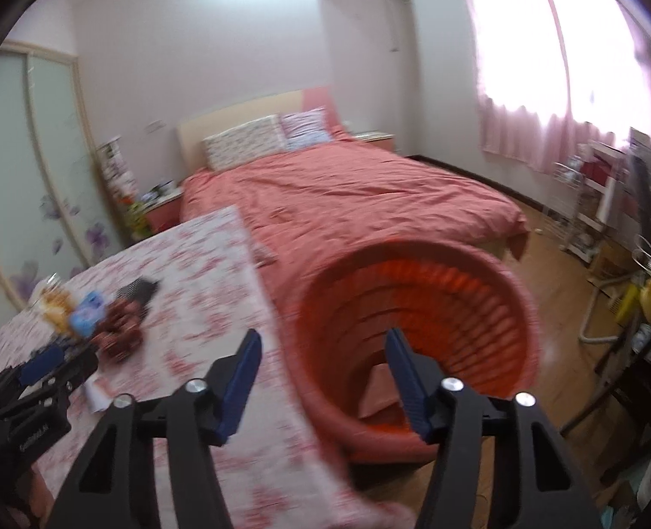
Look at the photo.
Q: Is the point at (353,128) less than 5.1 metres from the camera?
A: yes
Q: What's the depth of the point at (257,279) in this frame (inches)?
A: It's 13.1 inches away.
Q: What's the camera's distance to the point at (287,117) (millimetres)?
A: Close to 2145 millimetres.
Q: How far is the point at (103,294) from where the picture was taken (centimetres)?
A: Approximately 35.3 centimetres.
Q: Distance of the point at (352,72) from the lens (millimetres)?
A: It's 2247 millimetres away.
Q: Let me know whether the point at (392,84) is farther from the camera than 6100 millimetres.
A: no
